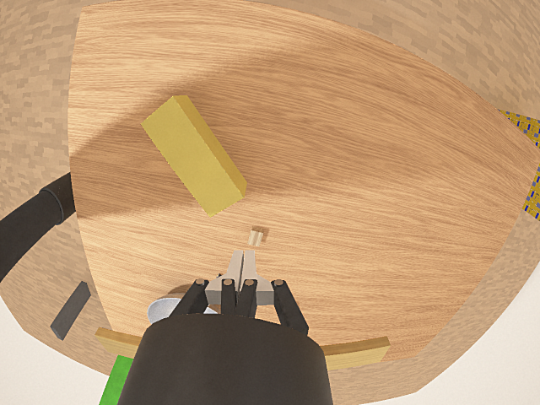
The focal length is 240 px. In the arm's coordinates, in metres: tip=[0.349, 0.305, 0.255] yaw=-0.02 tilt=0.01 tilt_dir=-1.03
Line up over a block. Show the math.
Block: at (195, 154)
Where the gripper would land: (256, 160)
Offset right in the picture ≈ -0.076 m
Offset up in the picture ≈ 0.026 m
Picture right, in the arm's axes = (cos(yaw), sin(yaw)) = (cos(-0.02), sin(-0.02)) = (1.000, -0.020)
Picture up, in the arm's axes = (-sin(yaw), cos(yaw)) = (0.020, 1.000)
Move = offset right × picture right + offset up × picture up = -0.076 × (1.000, -0.020) + 0.026 × (0.020, 1.000) = (-0.075, 0.028) m
New position = tip + move = (0.349, 0.305) + (-0.075, 0.028) = (0.274, 0.333) m
Distance to move = √((-0.075)² + 0.028²) = 0.080 m
Lined up to begin with (within 0.02 m)? 0.080 ≥ 0.02, so no
